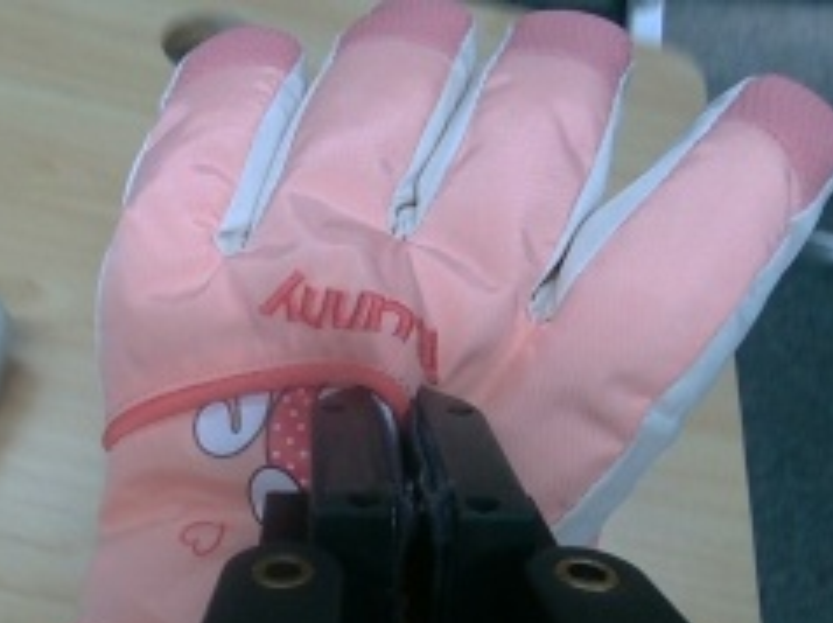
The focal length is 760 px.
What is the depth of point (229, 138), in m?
0.159
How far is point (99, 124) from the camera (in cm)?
33.6
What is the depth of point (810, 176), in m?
0.129
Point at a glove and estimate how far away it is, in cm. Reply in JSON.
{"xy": [372, 243], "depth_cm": 13.7}
